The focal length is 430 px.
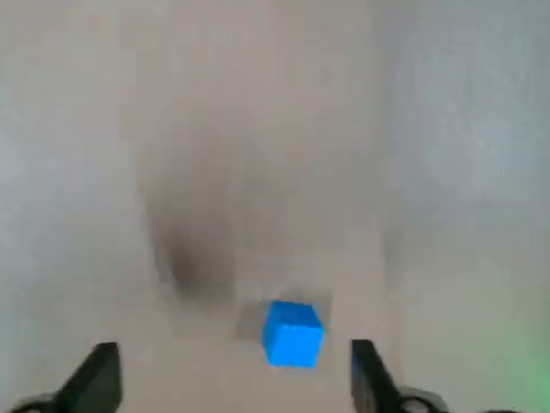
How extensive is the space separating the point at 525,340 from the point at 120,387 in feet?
0.666

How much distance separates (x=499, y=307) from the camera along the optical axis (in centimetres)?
22.0

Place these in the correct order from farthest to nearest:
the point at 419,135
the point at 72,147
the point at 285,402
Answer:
the point at 285,402 > the point at 419,135 > the point at 72,147

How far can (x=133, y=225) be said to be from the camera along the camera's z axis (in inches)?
7.14

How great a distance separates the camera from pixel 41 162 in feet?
0.548

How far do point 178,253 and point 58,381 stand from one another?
85 mm

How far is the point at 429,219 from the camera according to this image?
0.656ft

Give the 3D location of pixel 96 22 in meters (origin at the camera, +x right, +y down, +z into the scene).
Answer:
(-0.066, -0.068, 0.155)

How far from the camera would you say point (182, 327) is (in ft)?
0.659

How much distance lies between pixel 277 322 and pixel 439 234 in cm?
8.5

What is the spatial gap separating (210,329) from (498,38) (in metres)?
0.178

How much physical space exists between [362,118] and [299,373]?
128 mm

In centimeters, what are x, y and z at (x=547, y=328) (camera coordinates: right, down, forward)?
(14.1, 6.3, 22.9)

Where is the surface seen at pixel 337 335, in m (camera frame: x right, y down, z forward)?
(0.030, 0.063, 0.216)

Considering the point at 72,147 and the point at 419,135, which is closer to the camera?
the point at 72,147

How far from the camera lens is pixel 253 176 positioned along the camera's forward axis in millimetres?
183

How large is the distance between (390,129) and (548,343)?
0.151m

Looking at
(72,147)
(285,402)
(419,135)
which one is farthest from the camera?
(285,402)

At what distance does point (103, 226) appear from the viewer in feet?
0.588

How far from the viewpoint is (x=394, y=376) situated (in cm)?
22.7

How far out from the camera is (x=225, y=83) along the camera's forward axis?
169 millimetres

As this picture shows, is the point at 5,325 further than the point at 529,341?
No

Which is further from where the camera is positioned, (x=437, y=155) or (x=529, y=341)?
(x=529, y=341)
